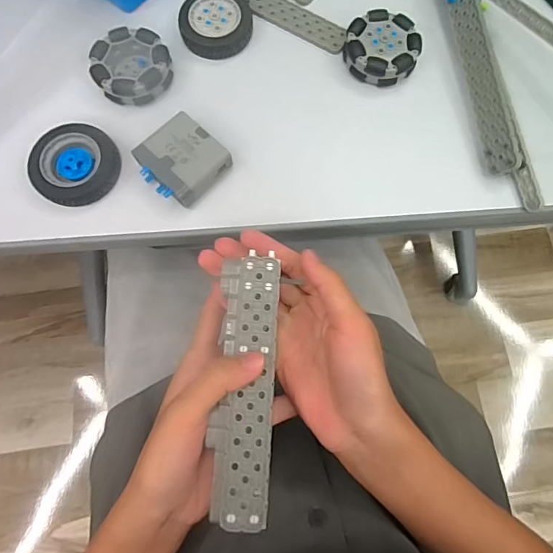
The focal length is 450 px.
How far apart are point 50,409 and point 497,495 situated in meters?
0.789

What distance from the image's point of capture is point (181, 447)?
265 mm

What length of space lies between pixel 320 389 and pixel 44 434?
79.0cm

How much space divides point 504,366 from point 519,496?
229 millimetres

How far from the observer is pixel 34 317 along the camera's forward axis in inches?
37.64

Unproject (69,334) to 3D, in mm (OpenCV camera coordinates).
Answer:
(-417, 111, 947)

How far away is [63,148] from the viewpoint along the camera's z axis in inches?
13.10

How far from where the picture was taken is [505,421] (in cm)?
89.1

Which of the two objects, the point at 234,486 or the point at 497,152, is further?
the point at 497,152

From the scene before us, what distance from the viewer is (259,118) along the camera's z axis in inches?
13.88

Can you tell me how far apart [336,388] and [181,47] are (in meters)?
0.290

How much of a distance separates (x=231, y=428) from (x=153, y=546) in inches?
3.42

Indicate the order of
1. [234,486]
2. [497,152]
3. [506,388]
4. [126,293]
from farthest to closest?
[506,388], [126,293], [497,152], [234,486]

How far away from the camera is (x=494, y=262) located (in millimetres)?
954

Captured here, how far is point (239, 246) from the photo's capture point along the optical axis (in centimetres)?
31.2

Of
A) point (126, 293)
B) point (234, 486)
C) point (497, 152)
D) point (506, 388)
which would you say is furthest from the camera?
point (506, 388)

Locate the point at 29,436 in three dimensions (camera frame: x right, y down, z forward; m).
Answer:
(-0.455, 0.288, 0.895)

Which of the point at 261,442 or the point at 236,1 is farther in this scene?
the point at 236,1

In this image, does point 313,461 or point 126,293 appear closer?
point 313,461

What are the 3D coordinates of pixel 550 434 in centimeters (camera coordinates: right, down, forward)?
(52.9, 29.8, 88.9)

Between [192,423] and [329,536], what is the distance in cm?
14.5

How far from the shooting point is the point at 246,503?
0.266 metres

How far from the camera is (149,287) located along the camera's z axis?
0.464m
